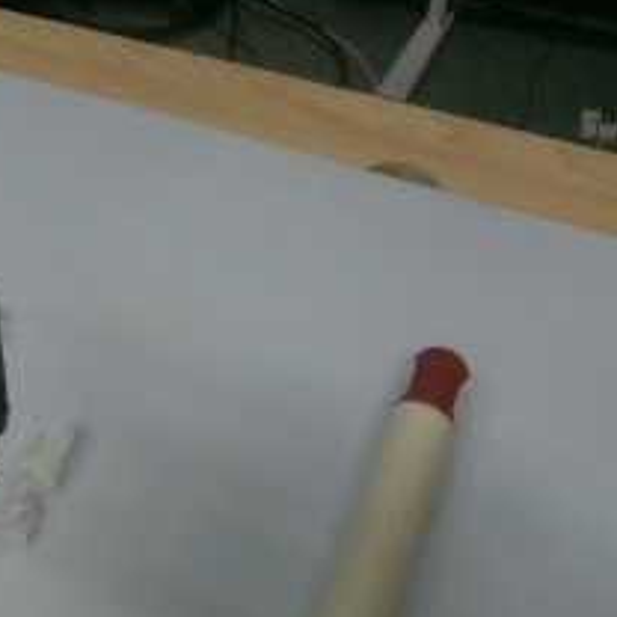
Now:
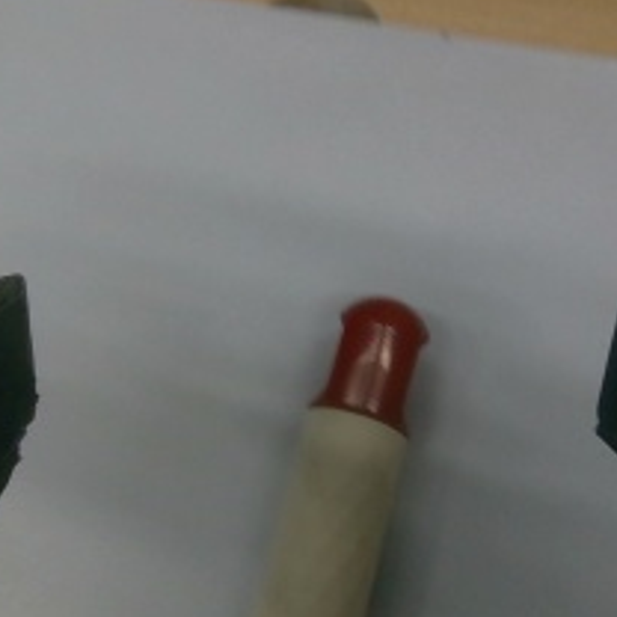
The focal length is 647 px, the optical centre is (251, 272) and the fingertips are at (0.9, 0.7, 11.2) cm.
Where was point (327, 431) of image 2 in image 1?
[407, 415]
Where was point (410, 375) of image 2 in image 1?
[455, 400]
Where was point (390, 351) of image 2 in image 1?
[446, 379]
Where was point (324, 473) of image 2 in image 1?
[399, 442]
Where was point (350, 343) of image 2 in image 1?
[422, 371]
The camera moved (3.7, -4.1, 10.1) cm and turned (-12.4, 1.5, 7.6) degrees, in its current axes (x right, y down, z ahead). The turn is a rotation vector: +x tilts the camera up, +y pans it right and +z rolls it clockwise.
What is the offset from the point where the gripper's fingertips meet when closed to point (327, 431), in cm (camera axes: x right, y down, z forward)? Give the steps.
Same point in image 1: (407, 415)
Lens distortion: small
Corrected for the turn = (407, 415) rotated by (12.4, -1.5, -7.6) degrees = (394, 253)
Disparity in y = 253 − 431 = -178 px
Pixels from centre = 253 − 272 = -19 px
Depth = (focal length × move down − pixels from centre × move ahead) / disparity = (647 × (-4.1) − (-19) × 10.1) / (-178) = (-2652.7 − (-191.9)) / (-178) = -2460.8 / (-178) = 13.8 cm
Right of the camera = (x − centre x) × depth / focal length = (327 − 251) × 13.8 / 647 = 1.6 cm
Down from the camera = (y − centre y) × depth / focal length = (431 − 272) × 13.8 / 647 = 3.4 cm
From the fingertips = (right, down, depth) − fingertips = (1.6, 3.4, 13.8) − (0.9, 0.7, 11.2) = (0.7, 2.7, 2.6) cm
Is that point where the fingertips would close? no
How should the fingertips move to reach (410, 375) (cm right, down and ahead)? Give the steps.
Same point in image 1: (455, 400)
Lens distortion: small
Corrected for the turn = (455, 400) rotated by (12.4, -1.5, -7.6) degrees = (439, 232)
Disparity in y = 232 − 375 = -143 px
Pixels from centre = 232 − 272 = -40 px
Depth = (focal length × move down − pixels from centre × move ahead) / disparity = (647 × (-4.1) − (-40) × 10.1) / (-143) = (-2652.7 − (-404)) / (-143) = -2248.7 / (-143) = 15.7 cm
Right of the camera = (x − centre x) × depth / focal length = (410 − 251) × 15.7 / 647 = 3.9 cm
Down from the camera = (y − centre y) × depth / focal length = (375 − 272) × 15.7 / 647 = 2.5 cm
From the fingertips = (right, down, depth) − fingertips = (3.9, 2.5, 15.7) − (0.9, 0.7, 11.2) = (3.0, 1.8, 4.5) cm
Is that point where the fingertips would close? no
